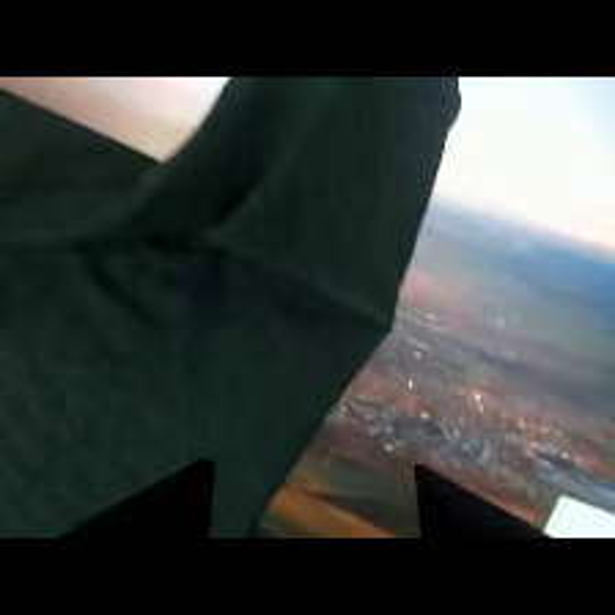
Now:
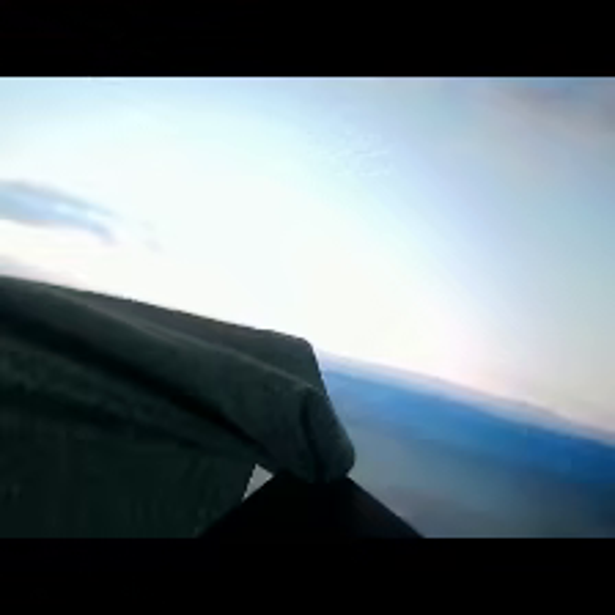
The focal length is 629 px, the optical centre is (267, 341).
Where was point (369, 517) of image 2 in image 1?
on the gripper
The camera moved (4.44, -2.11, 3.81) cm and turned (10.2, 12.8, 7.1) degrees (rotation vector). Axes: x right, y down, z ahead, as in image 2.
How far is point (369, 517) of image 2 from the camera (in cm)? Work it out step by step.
In image 1: it moves with the camera, so can't triangulate
Depth by eye ≈ 12.3 cm
